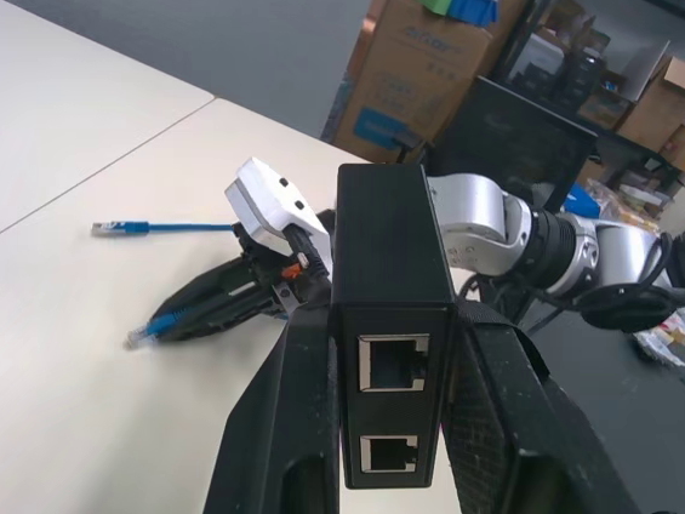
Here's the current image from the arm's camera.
Operator: what is distance of pixel (x=359, y=469) to the camera
(1) 9.6 centimeters
(2) 23.5 centimeters
(3) 6.1 centimeters
(4) 15.0 centimeters
Robot: 1
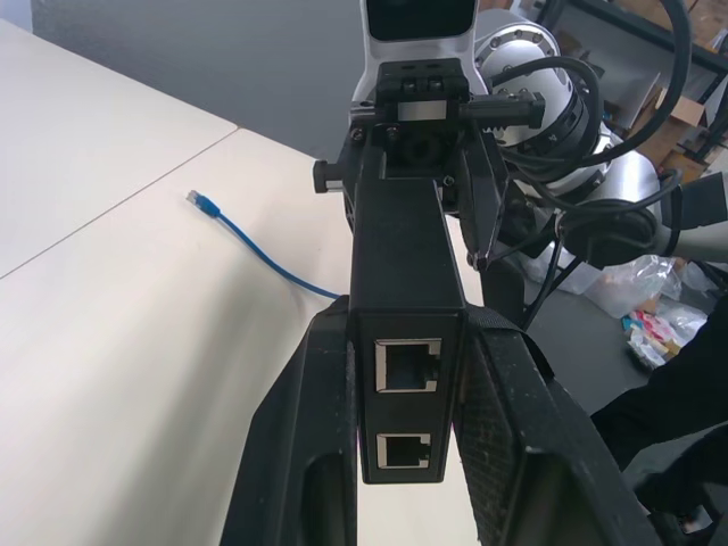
Operator: what is distance of pixel (x=494, y=44) to the camera
(1) 45.8 centimeters
(2) 15.4 centimeters
(3) 26.6 centimeters
Robot: 3
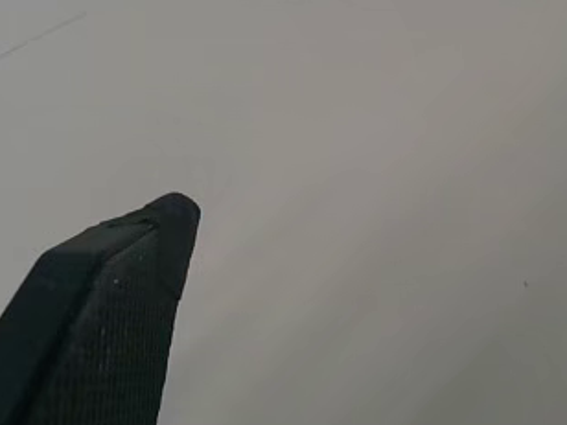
Operator: what is distance of pixel (x=137, y=243) to the camera
(1) 15.5 centimeters
(2) 8.5 centimeters
Robot: 2
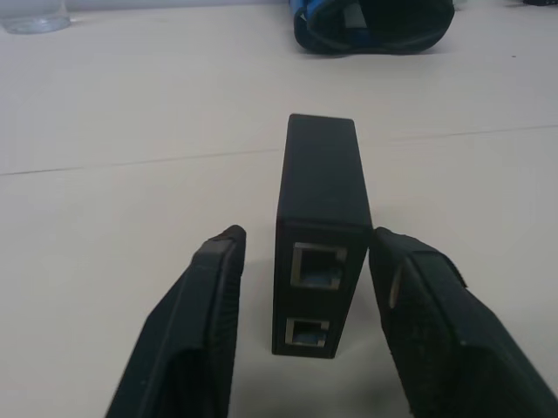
Operator: what is distance of pixel (x=302, y=44) to the camera
(1) 34.4 centimeters
(2) 57.8 centimeters
(3) 97.2 centimeters
Robot: 1
